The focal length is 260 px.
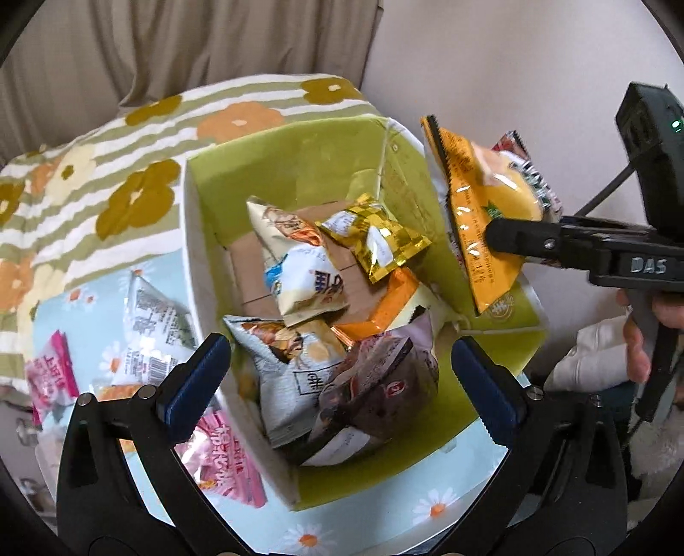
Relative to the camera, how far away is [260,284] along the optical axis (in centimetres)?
28.8

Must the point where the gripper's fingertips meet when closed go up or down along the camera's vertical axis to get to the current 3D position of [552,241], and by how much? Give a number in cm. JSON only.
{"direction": "up", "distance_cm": 4.6}

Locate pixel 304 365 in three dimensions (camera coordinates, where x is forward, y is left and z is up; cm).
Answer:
(18.7, 2.9, -7.7)

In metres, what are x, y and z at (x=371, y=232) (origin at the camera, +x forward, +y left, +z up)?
(0.303, -0.033, 0.035)

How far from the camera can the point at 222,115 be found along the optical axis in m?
0.76

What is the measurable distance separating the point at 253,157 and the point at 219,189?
5.2 cm

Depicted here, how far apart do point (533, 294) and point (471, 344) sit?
0.15 m

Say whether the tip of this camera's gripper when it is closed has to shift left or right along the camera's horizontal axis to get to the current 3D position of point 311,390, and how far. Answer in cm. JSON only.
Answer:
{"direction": "left", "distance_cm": 2.3}

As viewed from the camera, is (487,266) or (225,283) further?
(225,283)

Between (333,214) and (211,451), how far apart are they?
0.30m

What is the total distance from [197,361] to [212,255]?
188 millimetres

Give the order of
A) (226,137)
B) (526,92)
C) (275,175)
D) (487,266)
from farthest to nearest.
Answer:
(226,137)
(526,92)
(275,175)
(487,266)

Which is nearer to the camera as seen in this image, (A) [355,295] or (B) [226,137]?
(A) [355,295]

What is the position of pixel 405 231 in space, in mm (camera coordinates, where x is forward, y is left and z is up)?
(314, -77, 39)

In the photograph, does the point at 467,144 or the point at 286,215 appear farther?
the point at 286,215

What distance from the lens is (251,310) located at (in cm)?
27.0

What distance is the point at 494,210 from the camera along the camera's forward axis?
0.424 ft

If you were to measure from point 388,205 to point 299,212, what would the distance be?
0.13m

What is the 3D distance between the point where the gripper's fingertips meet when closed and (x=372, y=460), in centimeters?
10.8

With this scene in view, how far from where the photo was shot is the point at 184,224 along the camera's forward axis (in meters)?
0.18

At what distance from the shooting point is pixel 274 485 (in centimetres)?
11.2

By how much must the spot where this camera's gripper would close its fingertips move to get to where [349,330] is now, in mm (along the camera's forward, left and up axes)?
(121, -6, -31)

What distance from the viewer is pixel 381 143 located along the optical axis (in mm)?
327

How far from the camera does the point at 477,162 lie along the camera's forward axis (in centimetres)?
12.8

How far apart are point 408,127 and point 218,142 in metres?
0.77

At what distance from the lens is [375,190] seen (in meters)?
0.38

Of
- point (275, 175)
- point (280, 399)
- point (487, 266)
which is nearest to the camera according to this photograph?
point (487, 266)
